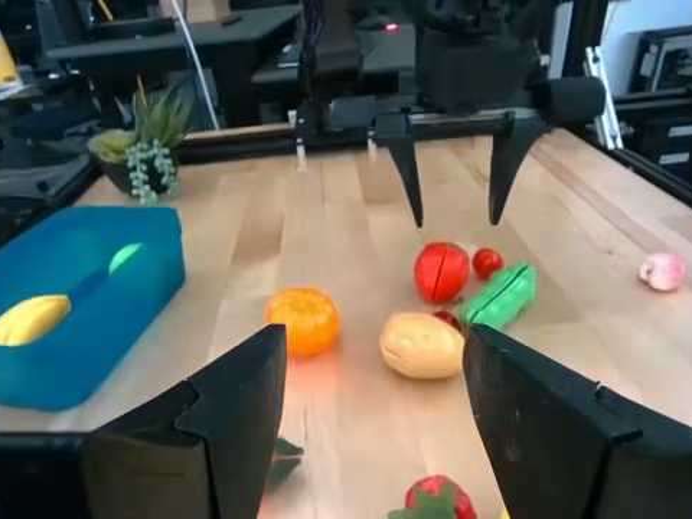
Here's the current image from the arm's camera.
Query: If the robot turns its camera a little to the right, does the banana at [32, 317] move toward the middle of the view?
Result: no
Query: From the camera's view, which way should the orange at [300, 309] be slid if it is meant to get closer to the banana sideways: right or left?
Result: left
